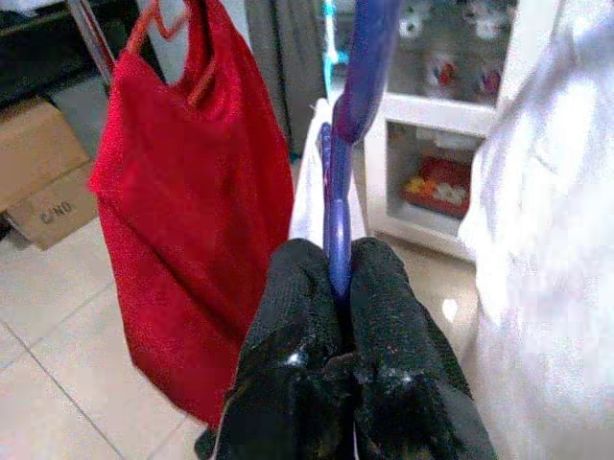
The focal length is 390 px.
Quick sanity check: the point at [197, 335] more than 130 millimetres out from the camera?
Yes.

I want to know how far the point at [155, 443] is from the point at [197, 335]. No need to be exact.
698 millimetres.

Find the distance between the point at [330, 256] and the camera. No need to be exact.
80 millimetres.

